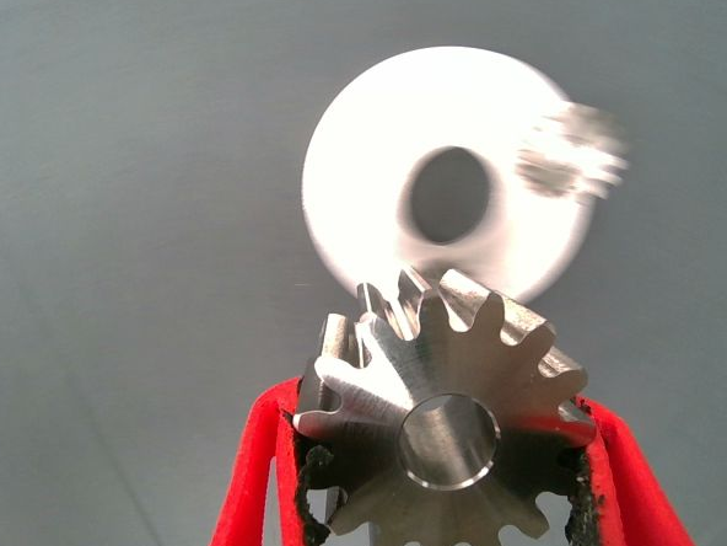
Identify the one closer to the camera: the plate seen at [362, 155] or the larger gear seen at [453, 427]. larger gear
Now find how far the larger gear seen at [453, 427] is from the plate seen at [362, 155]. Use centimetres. 17.7
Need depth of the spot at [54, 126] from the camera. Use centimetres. 23.6
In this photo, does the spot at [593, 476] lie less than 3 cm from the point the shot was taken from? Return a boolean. false
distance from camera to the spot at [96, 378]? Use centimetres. 28.1
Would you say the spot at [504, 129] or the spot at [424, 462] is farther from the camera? spot at [504, 129]
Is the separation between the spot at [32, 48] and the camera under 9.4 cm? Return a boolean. false
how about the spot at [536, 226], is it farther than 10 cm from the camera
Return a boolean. true
